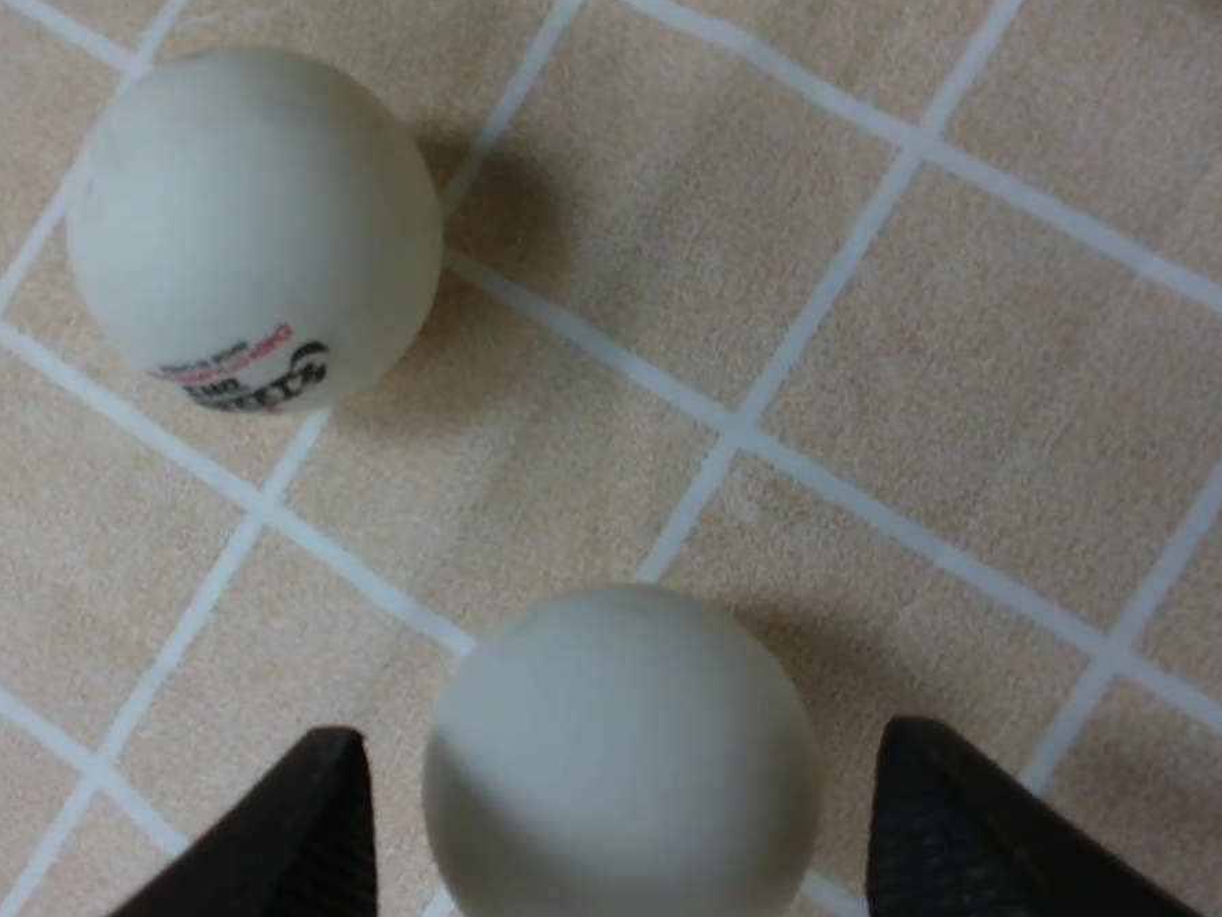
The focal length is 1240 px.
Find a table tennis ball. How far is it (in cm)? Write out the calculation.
Pixel: (252, 219)
Edge pixels: (66, 230), (440, 230)
Size in pixels = 440 − 66 = 374 px
Actual size ≈ 3.9 cm
Distance = focal length × actual size / size in pixels = 1240 × 3.9 / 374 = 12.9 cm
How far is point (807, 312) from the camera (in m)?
0.148
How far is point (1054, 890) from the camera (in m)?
0.084
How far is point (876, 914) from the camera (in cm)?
11.2
